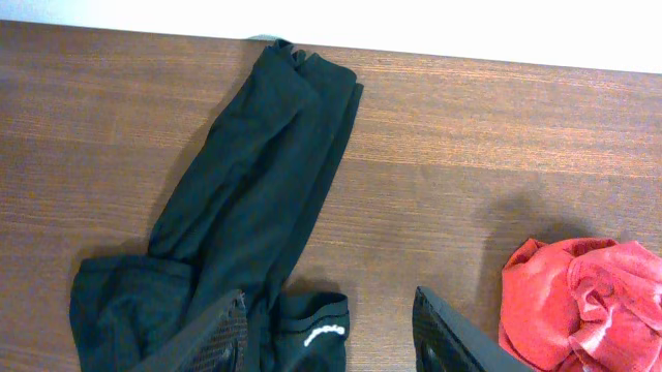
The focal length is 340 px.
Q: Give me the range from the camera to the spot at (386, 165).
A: 408 millimetres
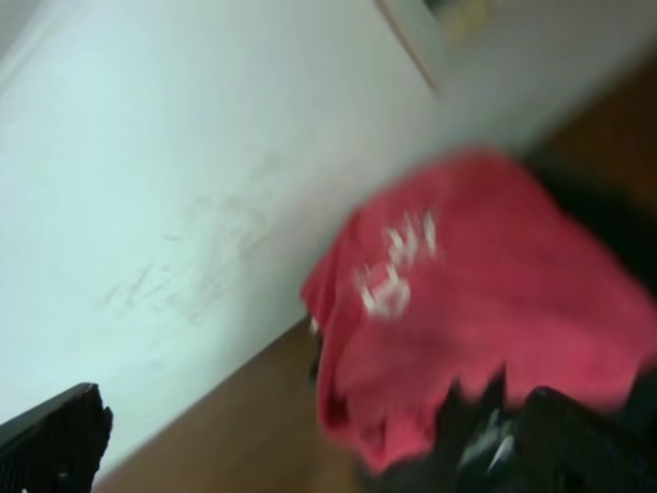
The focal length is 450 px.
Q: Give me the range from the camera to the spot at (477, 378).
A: 275 millimetres
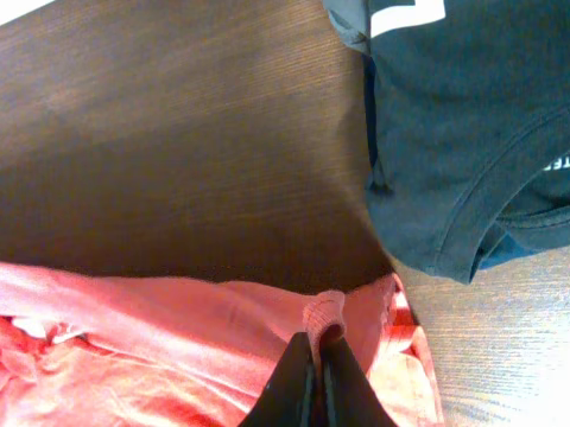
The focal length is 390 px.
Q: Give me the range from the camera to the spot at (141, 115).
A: 380 millimetres
